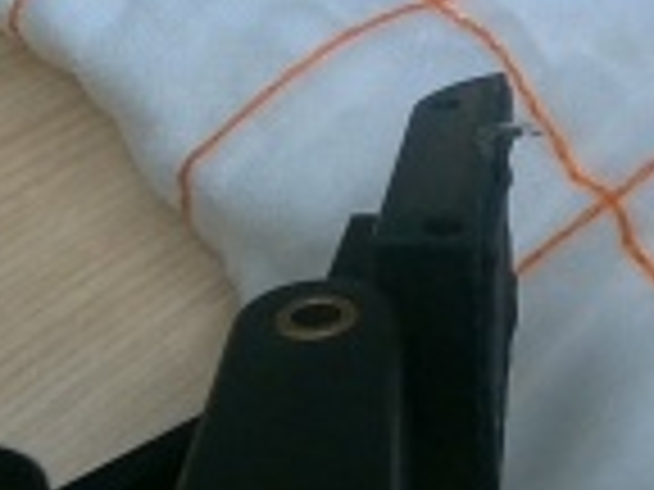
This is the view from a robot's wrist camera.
whether pixel (x=133, y=396) is farther from the viewer than pixel (x=38, y=124)
A) Yes
B) No
Answer:
B) No
Camera-to-pixel (x=574, y=197) range?
A) 248 mm
B) 148 mm
Answer:
B) 148 mm
please estimate depth for pixel (x=479, y=43)
A) 86 mm
B) 152 mm
Answer:
B) 152 mm
the depth at pixel (x=11, y=170)?
A) 174 mm
B) 815 mm
C) 1761 mm
D) 377 mm
Answer:
A) 174 mm
